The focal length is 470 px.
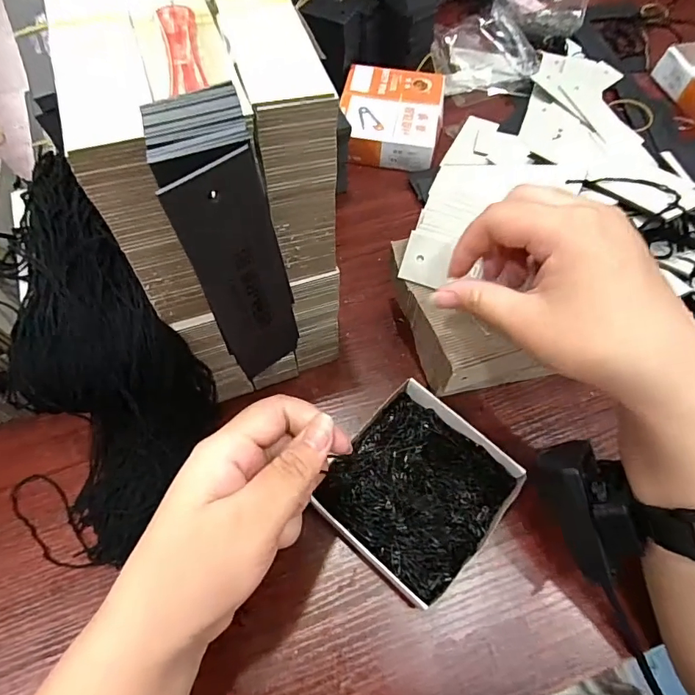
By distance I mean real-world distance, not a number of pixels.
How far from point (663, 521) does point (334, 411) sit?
0.658ft

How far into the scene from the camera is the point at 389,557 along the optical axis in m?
0.28

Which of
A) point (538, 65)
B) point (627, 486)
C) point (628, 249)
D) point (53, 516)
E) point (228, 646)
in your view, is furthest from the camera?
point (538, 65)

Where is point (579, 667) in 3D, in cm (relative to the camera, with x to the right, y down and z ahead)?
(13.3, 18.4, 27.0)

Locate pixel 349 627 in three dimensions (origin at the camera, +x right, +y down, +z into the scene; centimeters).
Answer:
(0.1, 16.5, 27.6)

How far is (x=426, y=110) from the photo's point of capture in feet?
1.49

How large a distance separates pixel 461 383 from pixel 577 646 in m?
0.17

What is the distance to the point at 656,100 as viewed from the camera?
0.51 metres

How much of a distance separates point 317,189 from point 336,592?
232 millimetres

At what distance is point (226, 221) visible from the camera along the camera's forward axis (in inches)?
6.25

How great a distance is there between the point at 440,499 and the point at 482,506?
2.6cm

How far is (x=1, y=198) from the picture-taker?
0.958ft

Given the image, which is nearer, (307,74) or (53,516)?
(307,74)

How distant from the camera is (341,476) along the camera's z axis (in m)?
0.30

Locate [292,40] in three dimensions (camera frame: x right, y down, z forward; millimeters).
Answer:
(-22, -126, 192)

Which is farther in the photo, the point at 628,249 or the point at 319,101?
the point at 628,249

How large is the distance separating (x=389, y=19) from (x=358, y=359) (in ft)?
1.14

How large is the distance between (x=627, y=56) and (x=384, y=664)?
0.67m

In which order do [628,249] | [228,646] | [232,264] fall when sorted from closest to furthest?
[232,264] < [628,249] < [228,646]

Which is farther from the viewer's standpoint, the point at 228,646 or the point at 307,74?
the point at 228,646

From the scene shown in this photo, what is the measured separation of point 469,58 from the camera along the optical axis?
20.00 inches

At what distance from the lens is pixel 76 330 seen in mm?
233

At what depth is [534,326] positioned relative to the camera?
21.3 centimetres
